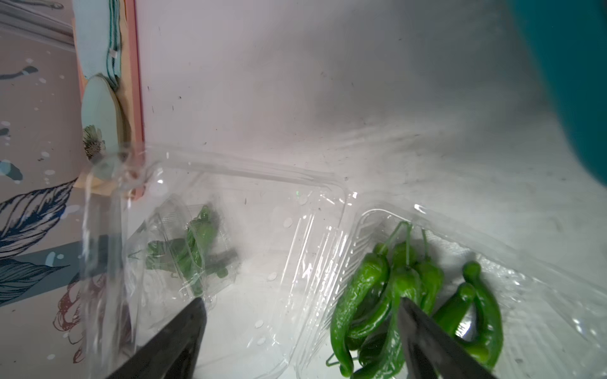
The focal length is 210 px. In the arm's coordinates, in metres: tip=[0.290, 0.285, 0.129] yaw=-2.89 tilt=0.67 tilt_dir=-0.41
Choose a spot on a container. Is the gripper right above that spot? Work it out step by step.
Container: at (300, 229)
Spot straight below the gripper: (370, 238)
Error right in the picture: about -0.075 m
Error up in the picture: about -0.002 m
Picture right, in the arm's axes = (cos(yaw), sin(yaw)) = (cos(-2.89), sin(-2.89)) = (-0.969, -0.249)
Picture up, in the arm's axes = (-sin(yaw), cos(yaw)) = (0.249, -0.969)
Move = error right * picture right + error up * picture up = -0.075 * (-0.969, -0.249) + (-0.002) * (0.249, -0.969) = (0.072, 0.021) m
New position = tip + move = (0.290, 0.285) + (0.072, 0.021) = (0.362, 0.306) m
Length of the move = sqrt(0.072^2 + 0.021^2) = 0.075 m
Lined up (within 0.02 m)? 0.075 >= 0.02, so no
